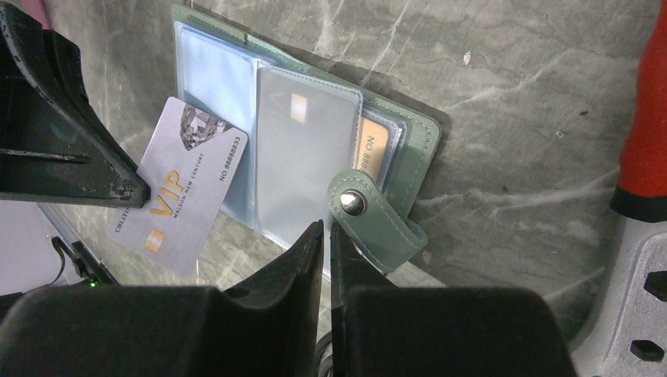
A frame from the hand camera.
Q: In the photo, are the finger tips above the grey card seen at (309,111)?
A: No.
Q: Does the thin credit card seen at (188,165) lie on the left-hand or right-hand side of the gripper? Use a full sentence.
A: Aligning the TCP with the thin credit card seen at (188,165) requires a shift to the left.
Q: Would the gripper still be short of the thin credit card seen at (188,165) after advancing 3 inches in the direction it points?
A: No.
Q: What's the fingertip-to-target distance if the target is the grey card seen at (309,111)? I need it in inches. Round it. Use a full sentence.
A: The gap between the jaw tips and the grey card seen at (309,111) is about 2 inches.
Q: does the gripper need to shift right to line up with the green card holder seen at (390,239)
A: Yes.
